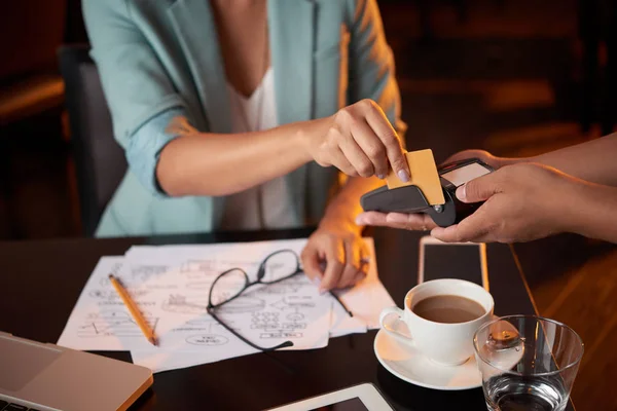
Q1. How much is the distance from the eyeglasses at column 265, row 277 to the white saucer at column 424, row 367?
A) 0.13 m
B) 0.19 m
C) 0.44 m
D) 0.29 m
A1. D)

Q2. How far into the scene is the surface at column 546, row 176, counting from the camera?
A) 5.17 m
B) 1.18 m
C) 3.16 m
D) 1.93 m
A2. B)

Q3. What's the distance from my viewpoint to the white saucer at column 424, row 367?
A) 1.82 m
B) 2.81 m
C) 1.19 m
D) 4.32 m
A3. C)

